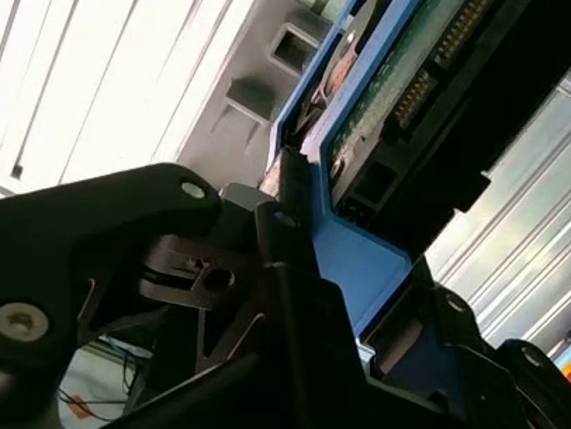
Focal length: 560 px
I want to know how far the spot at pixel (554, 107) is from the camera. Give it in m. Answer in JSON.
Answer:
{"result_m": 0.459}
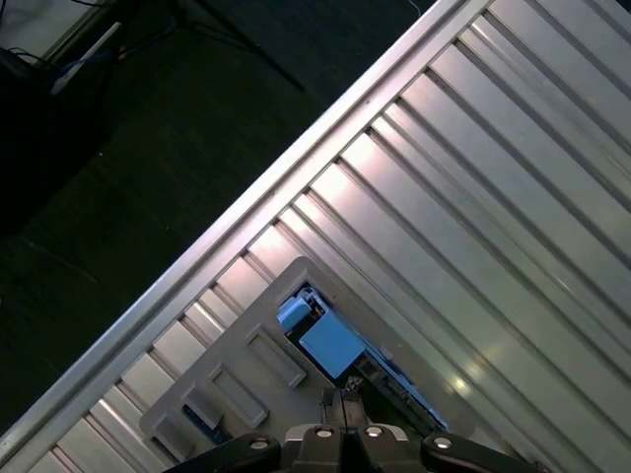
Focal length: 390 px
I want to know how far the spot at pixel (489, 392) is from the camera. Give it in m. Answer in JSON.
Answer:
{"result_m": 0.342}
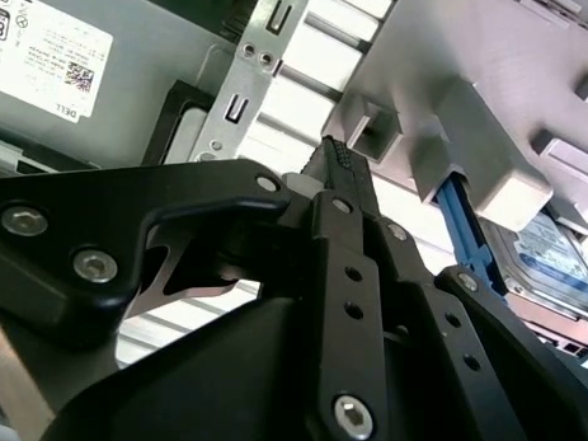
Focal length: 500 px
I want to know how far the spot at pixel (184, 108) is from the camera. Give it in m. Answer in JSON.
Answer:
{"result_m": 0.191}
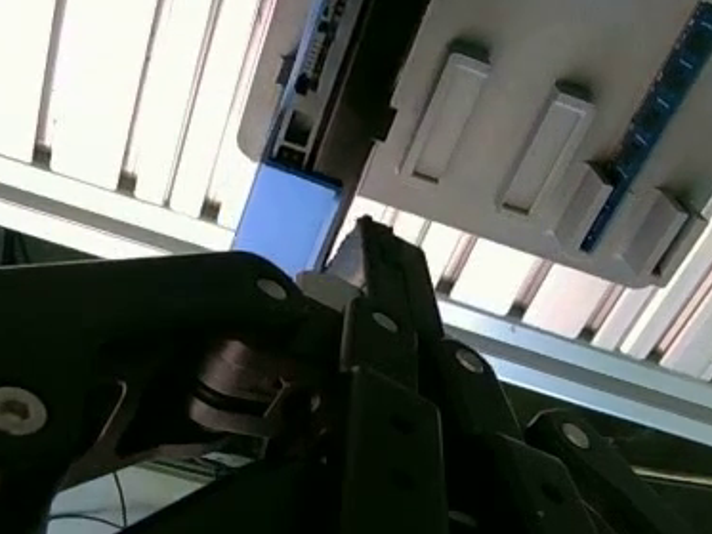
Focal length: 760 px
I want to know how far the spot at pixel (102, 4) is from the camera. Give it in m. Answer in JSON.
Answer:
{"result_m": 0.308}
